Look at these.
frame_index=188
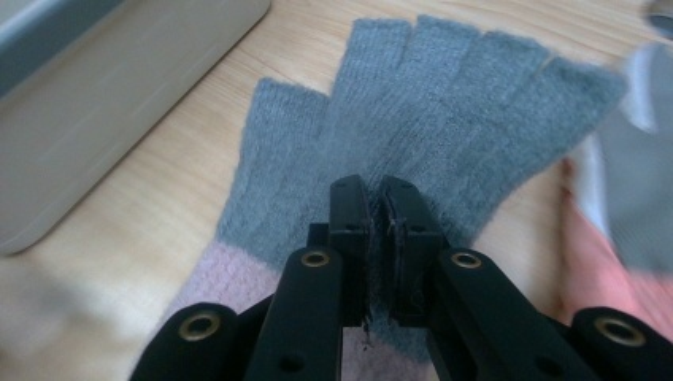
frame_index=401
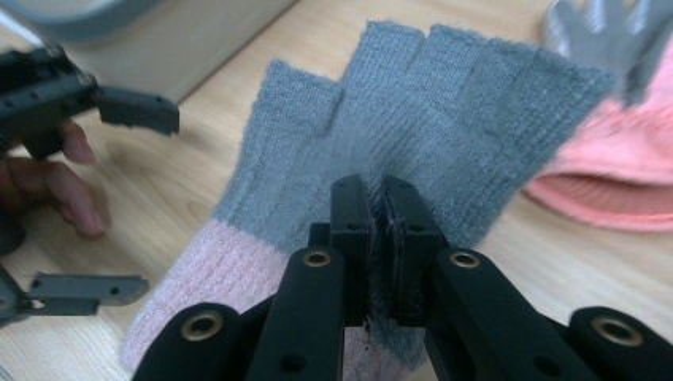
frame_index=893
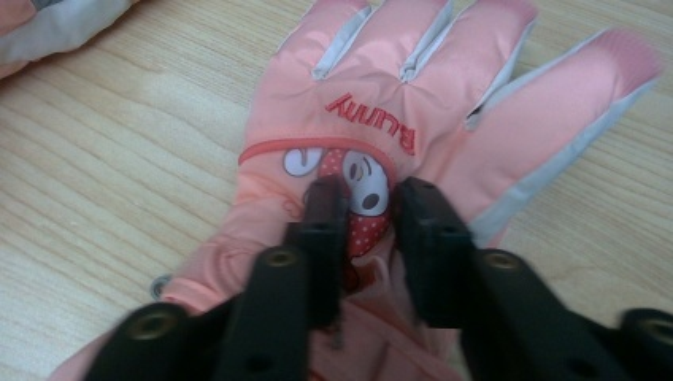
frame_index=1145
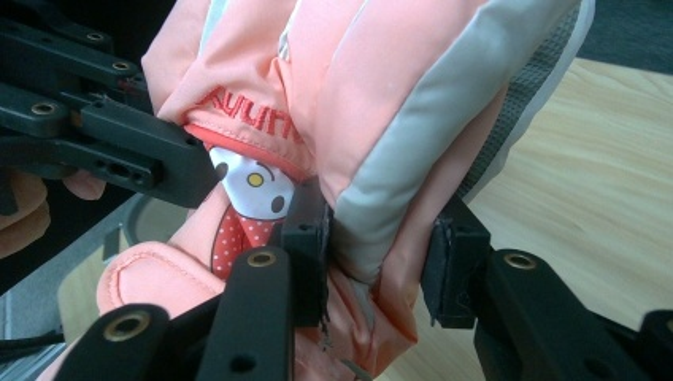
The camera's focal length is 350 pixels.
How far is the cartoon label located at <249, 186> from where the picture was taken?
3.4 inches
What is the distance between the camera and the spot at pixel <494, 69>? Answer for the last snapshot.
2.3 inches
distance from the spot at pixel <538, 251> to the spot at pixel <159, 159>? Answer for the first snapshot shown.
8.5 inches
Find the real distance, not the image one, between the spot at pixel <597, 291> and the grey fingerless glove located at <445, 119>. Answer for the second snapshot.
5.9 inches
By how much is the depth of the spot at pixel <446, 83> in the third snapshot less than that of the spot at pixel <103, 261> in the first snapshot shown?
2.5 inches
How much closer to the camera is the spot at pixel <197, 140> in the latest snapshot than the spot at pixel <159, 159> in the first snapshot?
4.9 inches
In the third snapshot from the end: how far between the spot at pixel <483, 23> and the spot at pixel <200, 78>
9.5 inches
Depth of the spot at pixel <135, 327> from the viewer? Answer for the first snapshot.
6.6 inches
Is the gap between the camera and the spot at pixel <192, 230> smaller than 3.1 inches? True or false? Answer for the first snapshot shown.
False
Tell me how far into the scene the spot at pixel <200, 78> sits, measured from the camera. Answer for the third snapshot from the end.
10.8 inches
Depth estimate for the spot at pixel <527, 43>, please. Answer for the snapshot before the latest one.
6.7 inches
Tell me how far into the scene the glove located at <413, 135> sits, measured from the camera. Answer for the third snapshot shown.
4.5 inches
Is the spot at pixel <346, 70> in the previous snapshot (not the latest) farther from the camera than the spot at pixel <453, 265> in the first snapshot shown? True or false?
True
